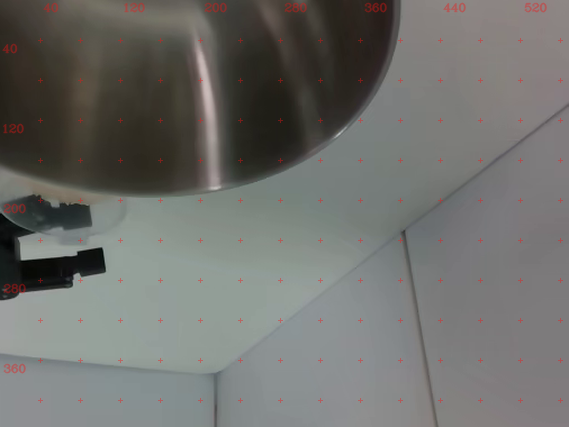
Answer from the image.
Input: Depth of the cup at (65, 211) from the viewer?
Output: Approximately 43.8 cm
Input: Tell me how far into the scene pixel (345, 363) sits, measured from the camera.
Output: Approximately 62.8 cm
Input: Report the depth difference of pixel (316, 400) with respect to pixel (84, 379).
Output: Approximately -14.5 cm
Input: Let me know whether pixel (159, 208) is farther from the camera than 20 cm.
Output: Yes
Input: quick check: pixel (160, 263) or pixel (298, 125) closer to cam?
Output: Pixel (298, 125)
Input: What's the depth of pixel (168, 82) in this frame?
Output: Approximately 38.0 cm
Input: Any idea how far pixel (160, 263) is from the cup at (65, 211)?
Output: Approximately 18.8 cm
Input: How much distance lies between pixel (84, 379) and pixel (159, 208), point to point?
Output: Approximately 34.8 cm
